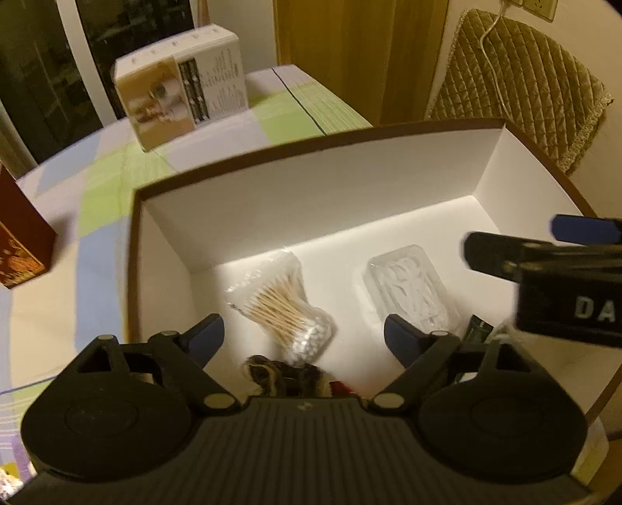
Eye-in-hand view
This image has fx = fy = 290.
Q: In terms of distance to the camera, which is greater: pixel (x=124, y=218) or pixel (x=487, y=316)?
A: Pixel (x=124, y=218) sits farther back.
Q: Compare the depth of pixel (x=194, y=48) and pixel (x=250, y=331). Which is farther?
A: Pixel (x=194, y=48), it's more distant.
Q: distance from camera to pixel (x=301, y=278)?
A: 26.7 centimetres, roughly.
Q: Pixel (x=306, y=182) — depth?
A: Roughly 22.1 centimetres.
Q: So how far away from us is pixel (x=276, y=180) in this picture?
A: I'd estimate 20.9 centimetres.
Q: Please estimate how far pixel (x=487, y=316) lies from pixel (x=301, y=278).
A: It comes to 18.7 centimetres.
